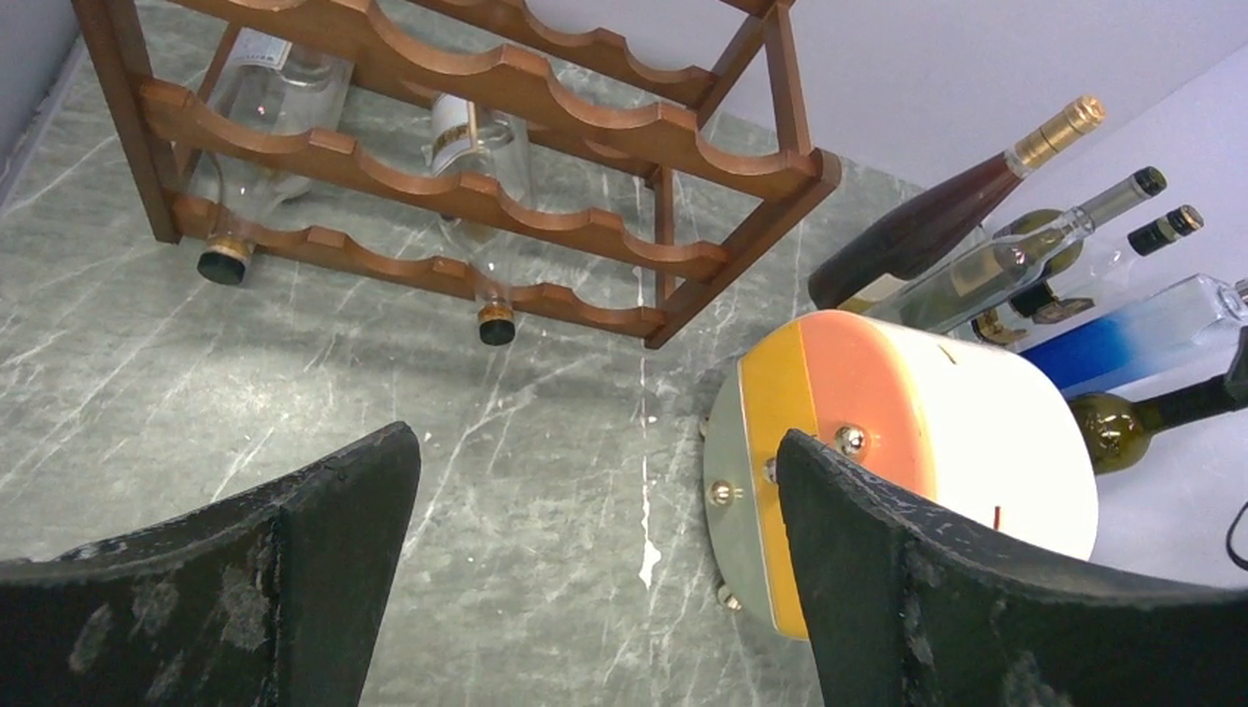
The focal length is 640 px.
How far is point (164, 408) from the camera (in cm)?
44.1
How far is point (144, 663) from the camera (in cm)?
6.5
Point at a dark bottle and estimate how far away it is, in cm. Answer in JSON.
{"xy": [924, 227], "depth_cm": 63.2}
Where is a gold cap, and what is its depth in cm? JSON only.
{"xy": [1080, 117], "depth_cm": 51.4}
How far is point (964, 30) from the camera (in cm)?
75.0
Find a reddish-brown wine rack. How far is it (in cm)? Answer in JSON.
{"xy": [643, 140], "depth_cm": 39.6}
